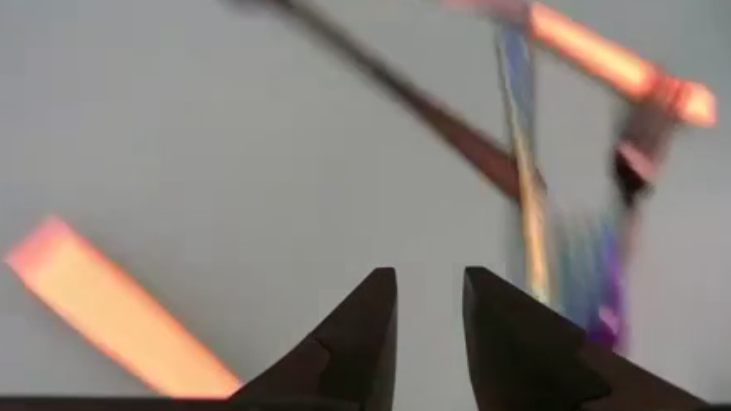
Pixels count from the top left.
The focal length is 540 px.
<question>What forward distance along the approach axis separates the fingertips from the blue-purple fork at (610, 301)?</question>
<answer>It's 106 mm.</answer>
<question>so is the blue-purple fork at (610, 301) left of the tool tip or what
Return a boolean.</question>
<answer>false</answer>
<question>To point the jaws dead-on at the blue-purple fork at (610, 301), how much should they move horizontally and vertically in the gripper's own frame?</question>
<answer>Move 90 mm right and 67 mm down.</answer>
